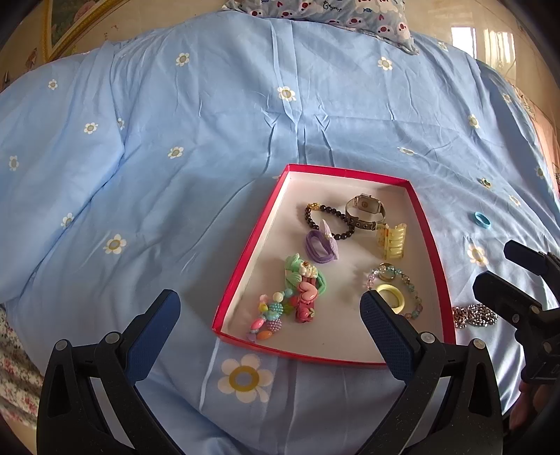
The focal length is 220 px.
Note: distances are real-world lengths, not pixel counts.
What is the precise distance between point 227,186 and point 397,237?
11.20 inches

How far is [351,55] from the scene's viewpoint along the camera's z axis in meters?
0.41

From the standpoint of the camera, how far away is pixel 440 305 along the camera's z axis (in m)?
0.15

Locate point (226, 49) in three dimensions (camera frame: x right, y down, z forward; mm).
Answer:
(-116, -481, 417)

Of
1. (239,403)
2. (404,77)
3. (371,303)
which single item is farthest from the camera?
(404,77)

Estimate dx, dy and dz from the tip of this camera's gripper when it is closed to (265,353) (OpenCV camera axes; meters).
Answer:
(-0.004, 0.071, 0.034)

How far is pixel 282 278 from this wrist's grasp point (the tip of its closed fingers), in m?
0.09

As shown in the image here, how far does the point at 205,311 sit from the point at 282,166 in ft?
1.06

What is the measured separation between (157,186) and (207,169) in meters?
0.12

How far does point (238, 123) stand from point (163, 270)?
40.8 centimetres

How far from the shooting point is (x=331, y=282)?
209 mm

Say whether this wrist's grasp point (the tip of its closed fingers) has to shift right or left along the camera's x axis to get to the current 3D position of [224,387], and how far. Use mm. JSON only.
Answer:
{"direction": "left", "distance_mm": 38}

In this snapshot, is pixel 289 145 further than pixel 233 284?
Yes

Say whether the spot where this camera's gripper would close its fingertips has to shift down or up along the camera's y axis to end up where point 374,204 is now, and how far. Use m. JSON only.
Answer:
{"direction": "up", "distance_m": 0.070}

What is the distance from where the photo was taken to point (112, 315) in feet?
0.69

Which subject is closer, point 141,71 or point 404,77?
point 404,77

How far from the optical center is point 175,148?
0.52m

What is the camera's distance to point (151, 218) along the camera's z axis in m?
0.34

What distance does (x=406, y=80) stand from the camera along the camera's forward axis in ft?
1.35

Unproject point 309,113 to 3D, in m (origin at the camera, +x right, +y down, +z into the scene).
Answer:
(0.099, -0.289, 0.472)

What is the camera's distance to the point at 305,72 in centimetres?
44.9

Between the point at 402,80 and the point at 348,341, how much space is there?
2.152 ft

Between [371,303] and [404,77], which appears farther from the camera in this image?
[404,77]

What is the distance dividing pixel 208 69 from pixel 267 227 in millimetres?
494

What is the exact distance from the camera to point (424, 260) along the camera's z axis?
20.5 cm

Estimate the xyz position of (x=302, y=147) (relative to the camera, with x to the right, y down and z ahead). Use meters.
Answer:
(0.073, -0.185, 0.457)

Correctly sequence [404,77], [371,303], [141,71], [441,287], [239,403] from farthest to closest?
[141,71], [404,77], [441,287], [239,403], [371,303]
